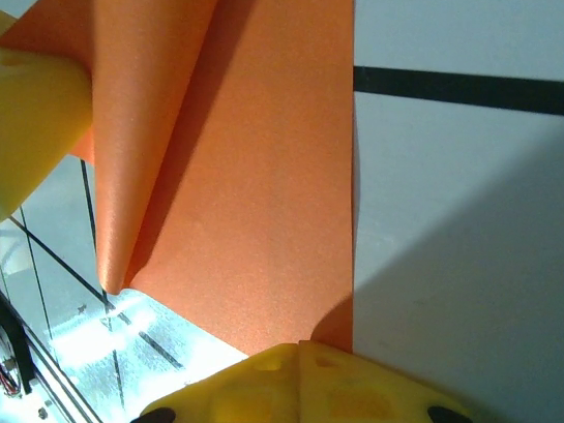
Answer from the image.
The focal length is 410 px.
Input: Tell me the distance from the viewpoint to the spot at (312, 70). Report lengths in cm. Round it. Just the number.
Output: 7
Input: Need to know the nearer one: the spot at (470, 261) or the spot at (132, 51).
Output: spot at (470, 261)
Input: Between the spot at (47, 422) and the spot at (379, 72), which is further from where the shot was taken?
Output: spot at (47, 422)
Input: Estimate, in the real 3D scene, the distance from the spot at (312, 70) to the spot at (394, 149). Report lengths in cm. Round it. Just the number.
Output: 2
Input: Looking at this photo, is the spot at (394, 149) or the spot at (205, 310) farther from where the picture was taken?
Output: spot at (205, 310)
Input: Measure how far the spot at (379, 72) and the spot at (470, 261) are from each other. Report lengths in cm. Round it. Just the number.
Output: 3
